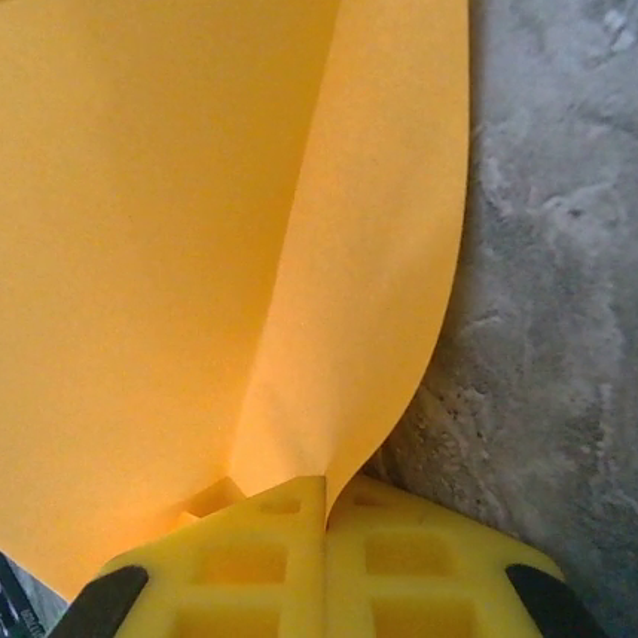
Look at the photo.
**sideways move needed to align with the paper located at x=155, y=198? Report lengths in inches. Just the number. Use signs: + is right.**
-0.9

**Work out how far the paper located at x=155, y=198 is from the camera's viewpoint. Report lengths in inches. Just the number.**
3.0

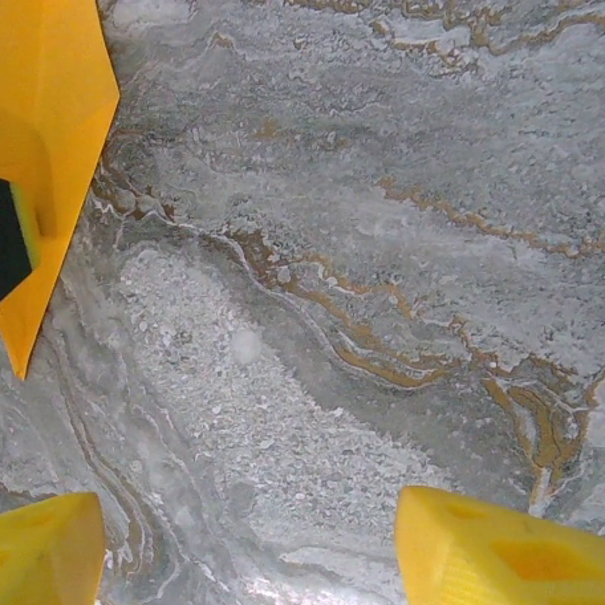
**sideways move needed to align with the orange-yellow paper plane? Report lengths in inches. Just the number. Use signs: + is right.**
-4.0

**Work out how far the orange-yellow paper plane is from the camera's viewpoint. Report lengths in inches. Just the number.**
9.0

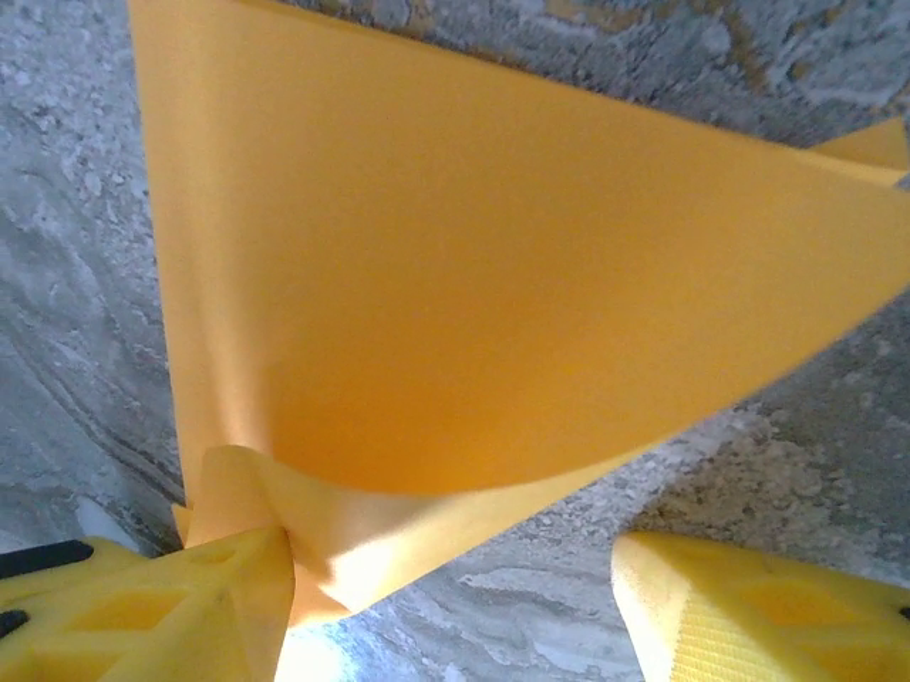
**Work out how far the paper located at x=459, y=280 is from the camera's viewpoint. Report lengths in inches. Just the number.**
3.1

